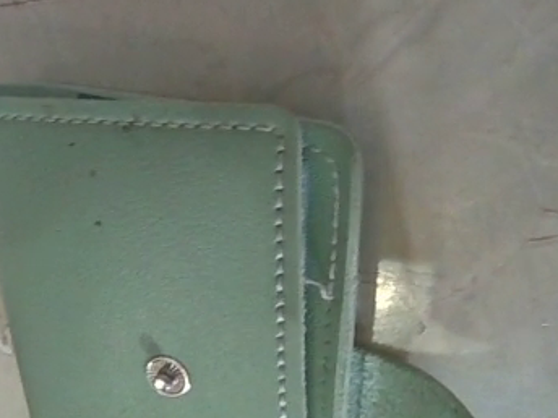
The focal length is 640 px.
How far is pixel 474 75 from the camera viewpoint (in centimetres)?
9.1

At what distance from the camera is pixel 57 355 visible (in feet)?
0.422

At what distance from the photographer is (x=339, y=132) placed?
98 mm

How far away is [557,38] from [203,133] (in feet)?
0.163

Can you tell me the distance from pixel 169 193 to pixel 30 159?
0.094ft

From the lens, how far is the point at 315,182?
3.82 inches

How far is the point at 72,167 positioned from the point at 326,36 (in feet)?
0.157

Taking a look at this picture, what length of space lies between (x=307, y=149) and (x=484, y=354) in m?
0.045

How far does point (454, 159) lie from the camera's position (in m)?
0.097

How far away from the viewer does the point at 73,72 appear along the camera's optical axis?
0.123 metres

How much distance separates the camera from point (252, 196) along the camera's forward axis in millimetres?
98

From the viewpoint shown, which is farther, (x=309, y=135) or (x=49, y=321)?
(x=49, y=321)

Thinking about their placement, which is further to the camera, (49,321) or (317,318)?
(49,321)

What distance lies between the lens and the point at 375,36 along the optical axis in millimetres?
95

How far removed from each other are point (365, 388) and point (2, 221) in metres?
0.075

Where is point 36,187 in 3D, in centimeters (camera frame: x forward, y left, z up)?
(11.2, 4.4, 0.4)

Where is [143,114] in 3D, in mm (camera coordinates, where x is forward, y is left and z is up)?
(99, 21, 15)

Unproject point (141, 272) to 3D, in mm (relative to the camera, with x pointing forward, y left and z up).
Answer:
(110, 24, -11)

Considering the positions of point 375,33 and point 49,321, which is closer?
point 375,33

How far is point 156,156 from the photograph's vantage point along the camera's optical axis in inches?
3.96
